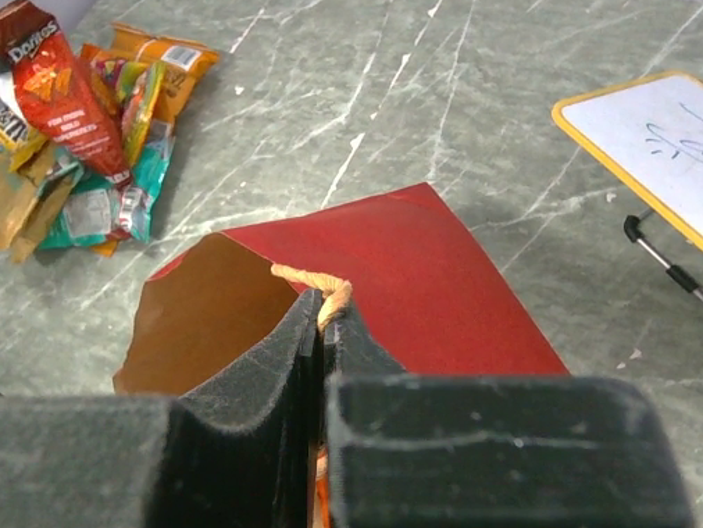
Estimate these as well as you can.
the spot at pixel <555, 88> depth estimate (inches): 22.1
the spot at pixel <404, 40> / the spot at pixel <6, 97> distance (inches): 16.9
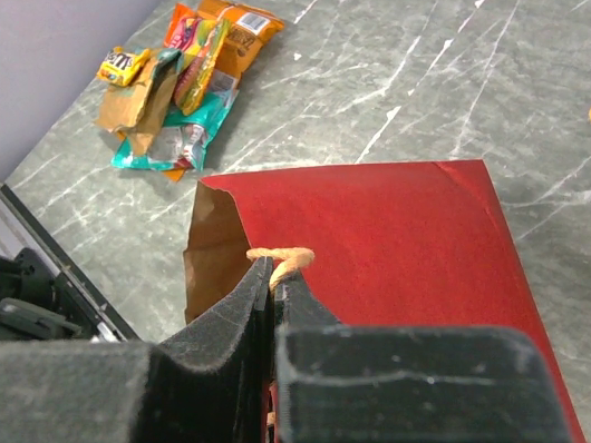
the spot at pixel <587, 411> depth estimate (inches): 15.2
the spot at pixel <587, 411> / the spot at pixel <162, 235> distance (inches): 20.0
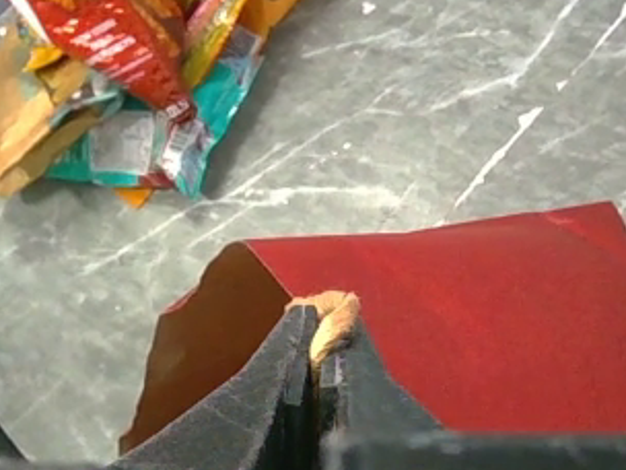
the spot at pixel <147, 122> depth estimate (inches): 24.7
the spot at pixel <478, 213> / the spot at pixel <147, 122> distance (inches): 10.3
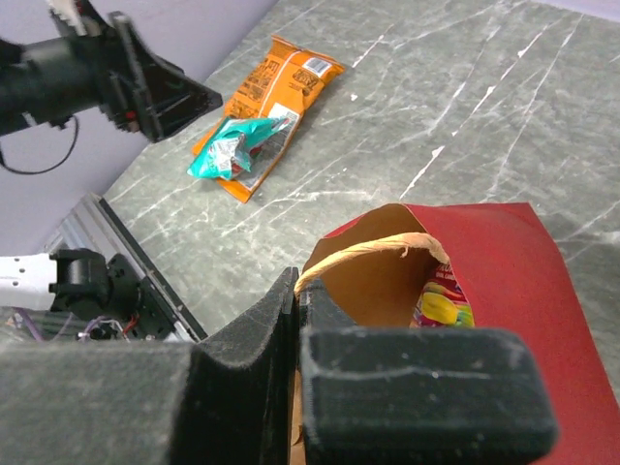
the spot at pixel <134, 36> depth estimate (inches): 11.3
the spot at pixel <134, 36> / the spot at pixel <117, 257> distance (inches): 19.3
